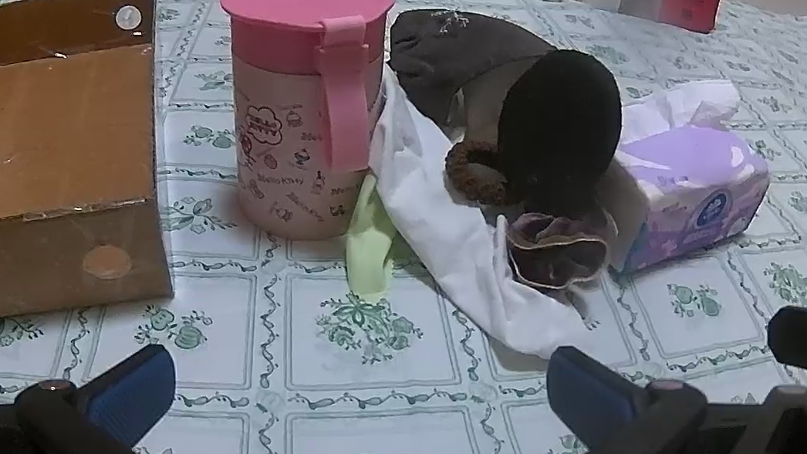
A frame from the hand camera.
With the white cloth at (440, 225) as the goal, is the required motion of the tissue pack to the left or to the right in the image? -> Left
Does the pale green cloth at (369, 248) measure over 4 centimetres across? -> Nope
Relative to the purple scrunchie at (551, 254), which way is the pale green cloth at (369, 248) in the photo: right or left? -> Left
In the camera image, is the brown scrunchie at (471, 174) up or down from the pale green cloth at (369, 248)? -> Up
Which is it in the photo: is the purple scrunchie at (551, 254) to the left or to the right of the pink lidded cup? -> Right
Toward which side of the frame must the dark knit hat be moved to get to the pale green cloth at (369, 248)? Say left or right. -> Left
Regarding the picture, is the brown scrunchie at (471, 174) down or up from the purple scrunchie at (551, 254)? -> Up
